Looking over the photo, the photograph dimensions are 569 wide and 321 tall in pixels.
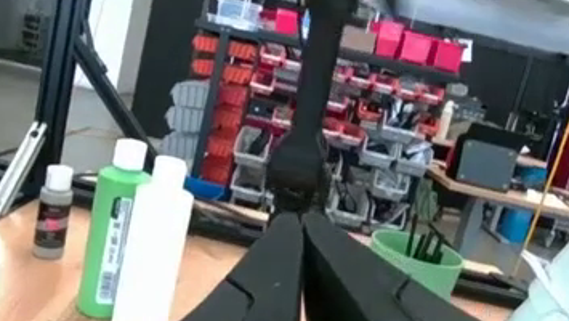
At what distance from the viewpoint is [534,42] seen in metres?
4.612

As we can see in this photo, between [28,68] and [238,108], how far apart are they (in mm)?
2771

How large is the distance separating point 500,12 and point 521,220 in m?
1.869

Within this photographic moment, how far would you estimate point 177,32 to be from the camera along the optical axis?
3.926 meters

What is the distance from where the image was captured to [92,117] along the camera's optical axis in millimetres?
3518

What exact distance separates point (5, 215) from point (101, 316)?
0.259 m

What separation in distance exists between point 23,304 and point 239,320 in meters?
0.476

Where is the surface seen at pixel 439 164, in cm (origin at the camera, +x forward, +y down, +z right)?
(243.3, 1.7, 70.4)

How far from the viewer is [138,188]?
0.433 meters

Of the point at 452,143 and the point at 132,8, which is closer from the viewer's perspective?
the point at 452,143

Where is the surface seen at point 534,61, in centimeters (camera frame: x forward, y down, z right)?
(457.5, -84.6, 212.9)

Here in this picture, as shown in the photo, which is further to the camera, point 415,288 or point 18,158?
point 18,158

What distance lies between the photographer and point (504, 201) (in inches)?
85.53

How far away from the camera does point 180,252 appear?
44.6cm

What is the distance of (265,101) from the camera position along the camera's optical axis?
8.248ft

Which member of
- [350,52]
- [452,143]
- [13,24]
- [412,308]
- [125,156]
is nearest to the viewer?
[412,308]

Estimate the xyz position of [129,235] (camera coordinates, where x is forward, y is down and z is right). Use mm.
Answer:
(436, 63, -133)

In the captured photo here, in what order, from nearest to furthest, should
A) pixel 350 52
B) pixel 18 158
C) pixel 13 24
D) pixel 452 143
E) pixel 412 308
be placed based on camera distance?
pixel 412 308 < pixel 18 158 < pixel 350 52 < pixel 452 143 < pixel 13 24

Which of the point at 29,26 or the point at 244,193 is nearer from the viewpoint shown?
the point at 244,193

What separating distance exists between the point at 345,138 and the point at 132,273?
188.6 cm

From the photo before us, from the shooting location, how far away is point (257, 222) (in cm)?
78.8

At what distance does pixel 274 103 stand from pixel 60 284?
6.621 feet

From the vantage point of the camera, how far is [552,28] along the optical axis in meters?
4.603
